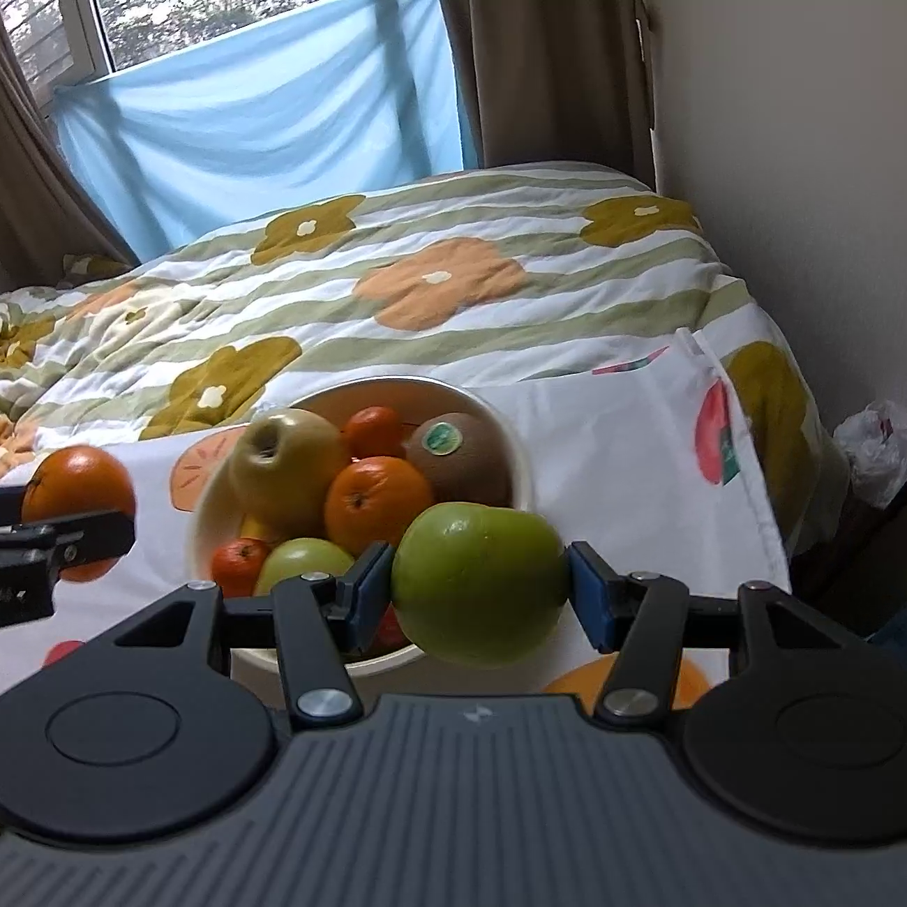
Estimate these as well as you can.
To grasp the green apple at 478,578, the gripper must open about 4.4 cm.
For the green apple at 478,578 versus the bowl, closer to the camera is the green apple.
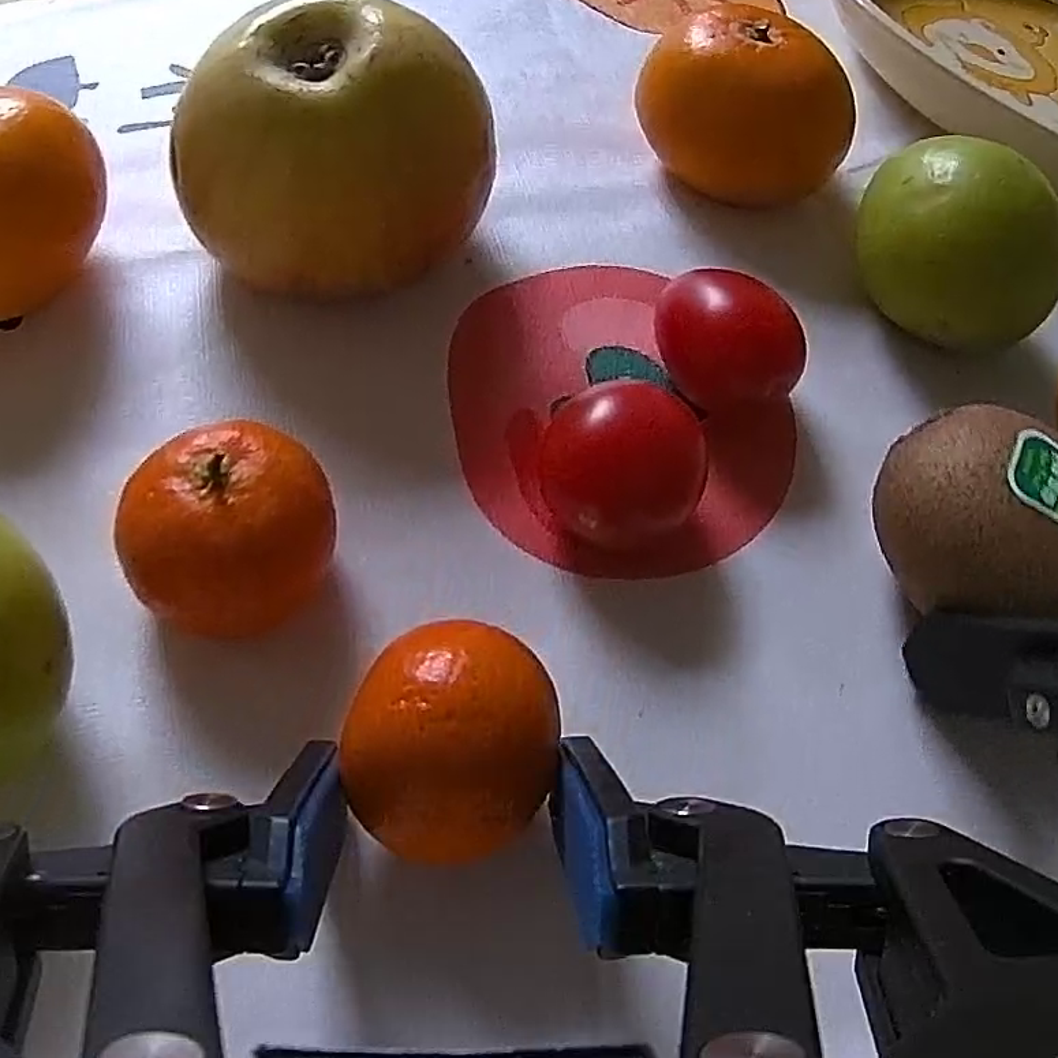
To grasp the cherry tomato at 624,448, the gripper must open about 3.2 cm.
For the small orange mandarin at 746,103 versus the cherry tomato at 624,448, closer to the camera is the cherry tomato.
